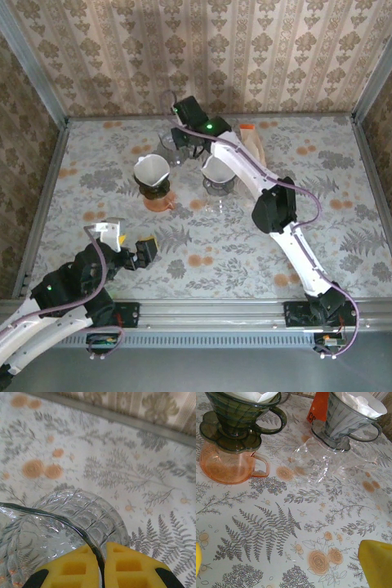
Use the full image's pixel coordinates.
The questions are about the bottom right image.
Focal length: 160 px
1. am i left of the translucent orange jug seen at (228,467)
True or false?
False
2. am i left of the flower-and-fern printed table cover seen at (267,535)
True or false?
False
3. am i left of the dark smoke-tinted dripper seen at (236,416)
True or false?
False
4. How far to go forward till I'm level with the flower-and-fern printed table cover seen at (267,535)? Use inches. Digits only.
5.5
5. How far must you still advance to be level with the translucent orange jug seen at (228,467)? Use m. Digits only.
0.236
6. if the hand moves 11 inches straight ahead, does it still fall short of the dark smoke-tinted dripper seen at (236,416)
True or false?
False
